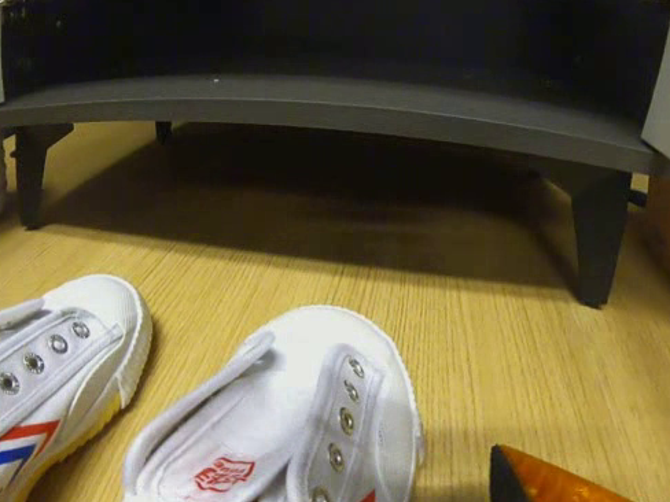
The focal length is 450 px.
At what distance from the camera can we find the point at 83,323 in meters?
0.18

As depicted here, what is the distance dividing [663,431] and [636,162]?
172mm

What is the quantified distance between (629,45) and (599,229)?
0.17 meters

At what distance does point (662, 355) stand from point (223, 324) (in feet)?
0.90

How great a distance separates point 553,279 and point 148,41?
538 millimetres

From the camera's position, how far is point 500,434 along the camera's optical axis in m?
0.18

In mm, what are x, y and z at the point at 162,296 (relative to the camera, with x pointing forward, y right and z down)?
(267, -112, 33)

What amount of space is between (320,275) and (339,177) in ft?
0.56

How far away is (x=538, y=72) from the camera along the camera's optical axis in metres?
0.41

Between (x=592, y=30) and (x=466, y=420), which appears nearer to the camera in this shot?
(x=466, y=420)

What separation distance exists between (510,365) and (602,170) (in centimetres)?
15.0

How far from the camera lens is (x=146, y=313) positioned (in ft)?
0.71

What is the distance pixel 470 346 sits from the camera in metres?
0.23

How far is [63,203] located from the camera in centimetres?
37.4

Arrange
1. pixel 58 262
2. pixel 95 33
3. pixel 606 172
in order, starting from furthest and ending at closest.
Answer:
pixel 95 33 → pixel 58 262 → pixel 606 172

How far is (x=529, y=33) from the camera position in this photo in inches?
15.69

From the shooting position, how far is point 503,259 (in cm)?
30.7

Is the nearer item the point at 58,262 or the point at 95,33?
the point at 58,262

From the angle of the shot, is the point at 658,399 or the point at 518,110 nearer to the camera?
the point at 658,399

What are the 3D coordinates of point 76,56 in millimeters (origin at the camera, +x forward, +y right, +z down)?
(349, -273, -220)

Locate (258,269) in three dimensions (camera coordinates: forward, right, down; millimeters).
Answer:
(295, -52, 14)

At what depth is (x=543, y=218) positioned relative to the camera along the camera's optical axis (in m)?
0.36

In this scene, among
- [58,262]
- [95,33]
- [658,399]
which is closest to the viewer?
[658,399]
